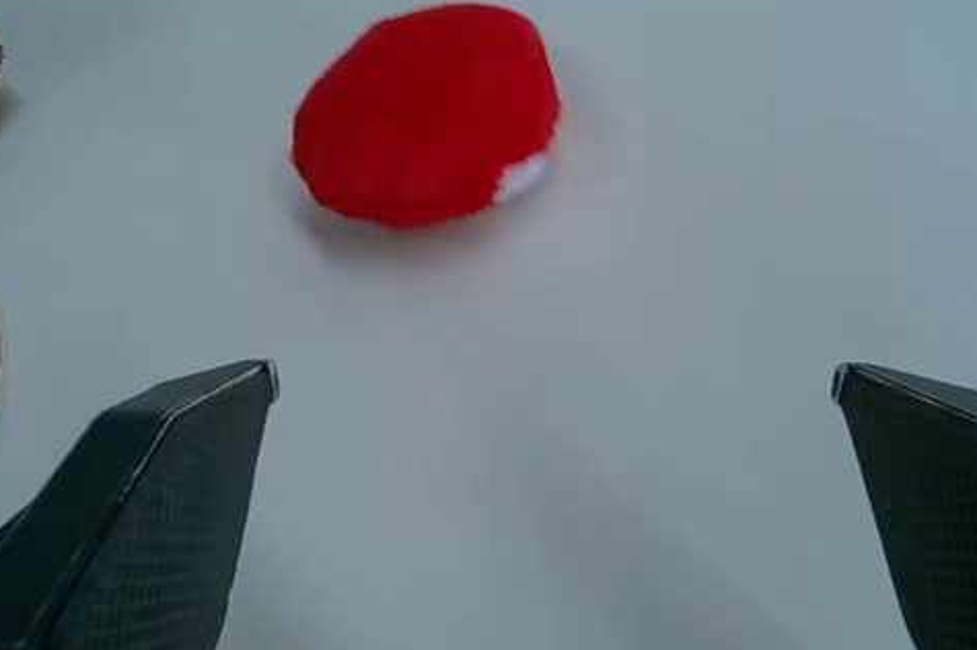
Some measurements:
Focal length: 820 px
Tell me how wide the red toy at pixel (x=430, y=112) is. 67 mm
